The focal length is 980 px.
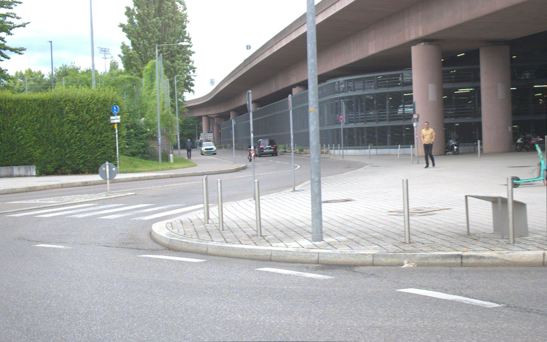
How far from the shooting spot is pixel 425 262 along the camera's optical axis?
41.4 feet

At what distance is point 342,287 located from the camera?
36.4ft

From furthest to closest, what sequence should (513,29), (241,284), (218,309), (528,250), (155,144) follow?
(155,144) > (513,29) > (528,250) > (241,284) > (218,309)

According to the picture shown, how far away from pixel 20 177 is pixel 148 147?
2318 cm

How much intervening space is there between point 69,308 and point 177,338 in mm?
2338

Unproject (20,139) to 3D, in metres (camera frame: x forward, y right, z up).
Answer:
(44.28, -11.40, 1.25)

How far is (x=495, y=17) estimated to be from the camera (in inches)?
2097

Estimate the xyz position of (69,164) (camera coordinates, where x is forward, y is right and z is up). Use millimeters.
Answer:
(45787, -9459, 135)

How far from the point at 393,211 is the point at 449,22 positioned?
136 ft

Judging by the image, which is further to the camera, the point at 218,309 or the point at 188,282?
the point at 188,282

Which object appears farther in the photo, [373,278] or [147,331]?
[373,278]

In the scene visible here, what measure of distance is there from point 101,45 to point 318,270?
65938mm

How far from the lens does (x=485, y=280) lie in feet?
36.8

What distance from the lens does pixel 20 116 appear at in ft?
145

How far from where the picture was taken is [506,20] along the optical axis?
54597 mm

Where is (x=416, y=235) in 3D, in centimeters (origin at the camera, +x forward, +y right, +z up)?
(1374, 204, -95)

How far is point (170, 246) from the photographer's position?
55.1 feet

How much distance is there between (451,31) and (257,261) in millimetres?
48023

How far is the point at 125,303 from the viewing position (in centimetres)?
1036

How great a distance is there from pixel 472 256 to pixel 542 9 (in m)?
40.5

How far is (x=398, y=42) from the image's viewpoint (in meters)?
70.9

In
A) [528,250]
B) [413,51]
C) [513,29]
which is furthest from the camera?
[413,51]

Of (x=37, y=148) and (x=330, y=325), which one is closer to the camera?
(x=330, y=325)
